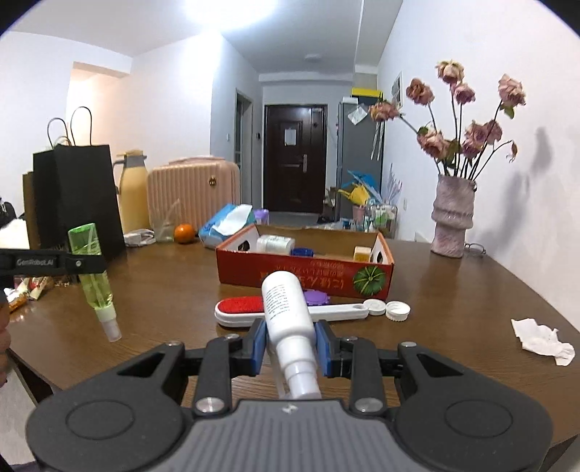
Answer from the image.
Q: If I drew a straight line from the white bottle seen at column 286, row 309 to the purple lid seen at column 318, row 297, how long would it be?
Options: 0.2 feet | 1.0 feet | 0.3 feet | 0.6 feet
A: 1.0 feet
Q: Which one is less deep in the scene, the purple lid seen at column 318, row 297 or the white bottle seen at column 286, row 309?
Options: the white bottle | the purple lid
A: the white bottle
Q: Which of these two is further from the camera: the box seen at column 304, row 268, pixel column 394, row 147?
Options: the box seen at column 304, row 268 | pixel column 394, row 147
A: pixel column 394, row 147
Q: how far away is the tabletop seen at column 454, row 301 from the camera in this shot
Options: 2.6 feet | 0.9 feet | 0.5 feet | 1.5 feet
A: 1.5 feet
Q: So which is further, pixel column 408, row 211 or pixel column 323, row 188?
Options: pixel column 408, row 211 | pixel column 323, row 188
A: pixel column 323, row 188
